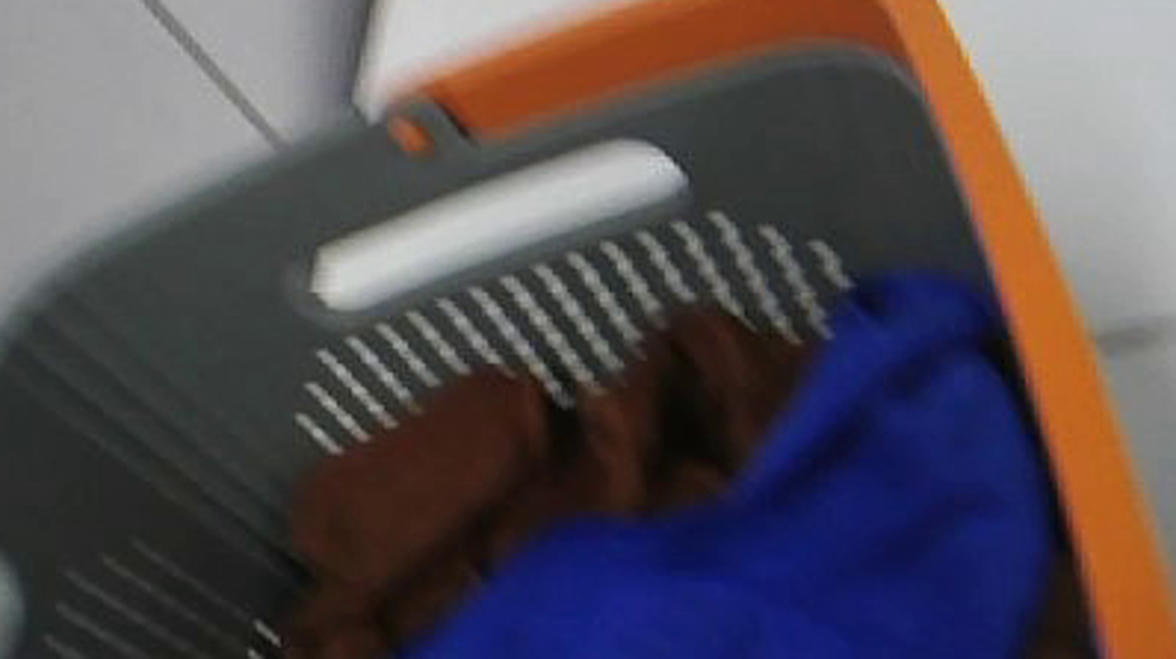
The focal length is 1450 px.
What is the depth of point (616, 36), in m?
0.343
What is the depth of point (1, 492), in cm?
38.4
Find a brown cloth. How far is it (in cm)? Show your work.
Location: (406, 518)
Opposite edges: (286, 618), (754, 335)
Size in pixels = √((754 − 286)² + (618 − 335)²) = 547 px
True size ≈ 17.5 cm
Depth = focal length × true size ÷ size in pixels = 1450 × 17.5 ÷ 547 = 46.4 cm
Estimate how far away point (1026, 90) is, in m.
0.521
